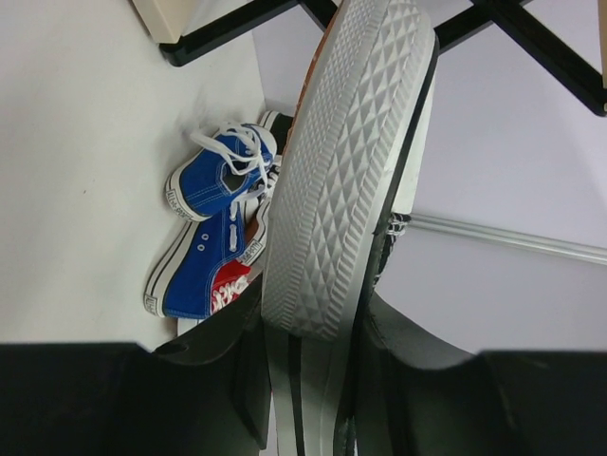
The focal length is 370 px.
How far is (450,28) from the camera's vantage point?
14.67 inches

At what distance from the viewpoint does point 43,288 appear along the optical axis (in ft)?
0.94

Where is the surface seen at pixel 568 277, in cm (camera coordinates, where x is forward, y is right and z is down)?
(91.4, 64.9, 12.3)

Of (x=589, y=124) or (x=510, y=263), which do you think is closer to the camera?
(x=589, y=124)

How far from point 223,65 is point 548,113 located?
1.744 ft

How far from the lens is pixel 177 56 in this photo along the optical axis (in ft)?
1.22

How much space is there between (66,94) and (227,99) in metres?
0.30

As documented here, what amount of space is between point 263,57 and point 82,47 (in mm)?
410

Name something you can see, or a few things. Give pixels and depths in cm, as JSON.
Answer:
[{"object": "grey diamond-pattern sole", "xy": [351, 161], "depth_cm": 8.0}]

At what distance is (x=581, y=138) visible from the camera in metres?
0.64

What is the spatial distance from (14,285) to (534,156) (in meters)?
0.80

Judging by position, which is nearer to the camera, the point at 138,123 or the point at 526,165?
the point at 138,123

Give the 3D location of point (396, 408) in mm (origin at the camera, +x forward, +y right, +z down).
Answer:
(57, 14, 28)

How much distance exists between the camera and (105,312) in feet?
1.21

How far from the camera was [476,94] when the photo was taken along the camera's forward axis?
0.61m

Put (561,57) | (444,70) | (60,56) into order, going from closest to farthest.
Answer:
(60,56)
(561,57)
(444,70)

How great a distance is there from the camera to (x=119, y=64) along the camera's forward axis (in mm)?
321

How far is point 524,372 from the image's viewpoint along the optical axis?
3.2 cm
